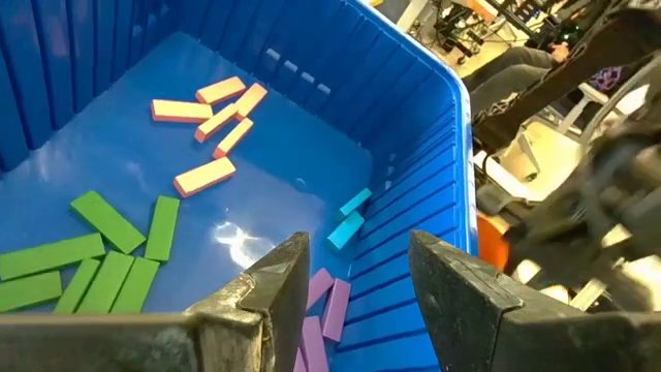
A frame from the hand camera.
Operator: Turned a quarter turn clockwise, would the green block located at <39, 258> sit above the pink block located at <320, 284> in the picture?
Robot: yes
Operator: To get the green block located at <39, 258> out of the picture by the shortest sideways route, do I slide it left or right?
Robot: left
